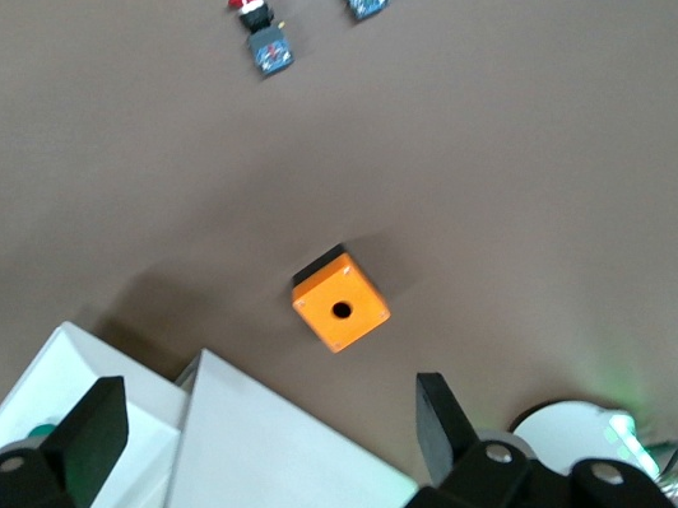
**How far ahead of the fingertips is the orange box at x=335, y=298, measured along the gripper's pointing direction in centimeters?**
About 33.9cm, forward only.

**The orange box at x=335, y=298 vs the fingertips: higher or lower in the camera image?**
The orange box at x=335, y=298 is higher in the camera image.

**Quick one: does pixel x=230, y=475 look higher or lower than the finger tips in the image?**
Pixel x=230, y=475 is lower in the image.

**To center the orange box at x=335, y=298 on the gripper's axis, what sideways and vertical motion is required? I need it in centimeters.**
The sideways and vertical offset from the gripper's axis to the orange box at x=335, y=298 is 4.7cm to the right and 7.7cm down.

